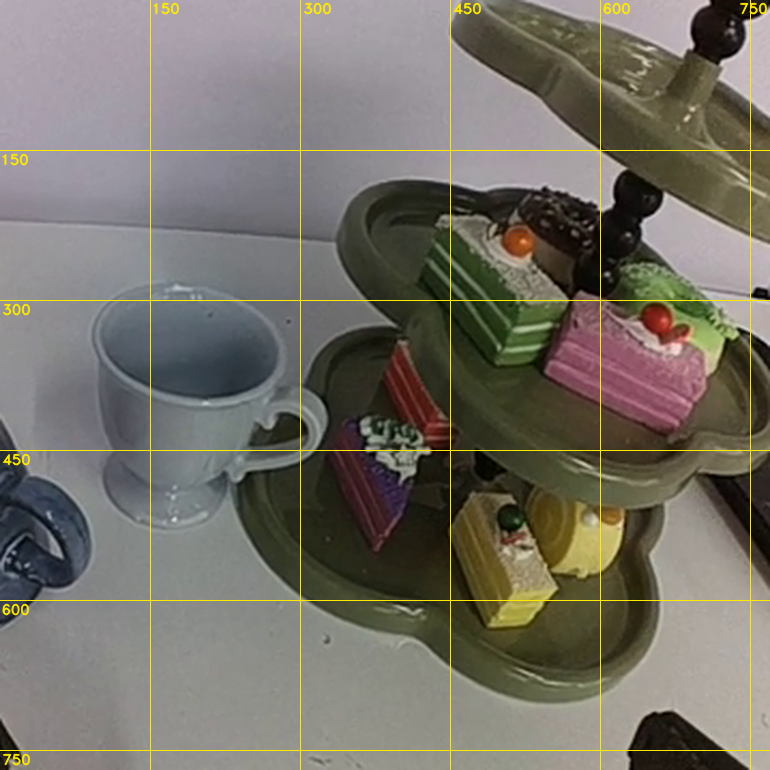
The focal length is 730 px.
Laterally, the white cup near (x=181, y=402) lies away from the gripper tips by 5.7 cm to the left.
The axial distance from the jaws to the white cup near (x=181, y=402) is 19.7 cm.
